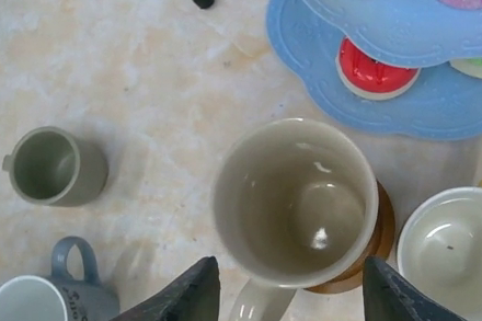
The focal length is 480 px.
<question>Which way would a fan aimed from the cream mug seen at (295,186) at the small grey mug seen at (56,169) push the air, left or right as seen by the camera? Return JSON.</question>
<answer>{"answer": "left"}</answer>
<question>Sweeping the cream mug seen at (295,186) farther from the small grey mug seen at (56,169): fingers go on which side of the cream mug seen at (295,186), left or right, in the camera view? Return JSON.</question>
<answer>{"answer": "left"}</answer>
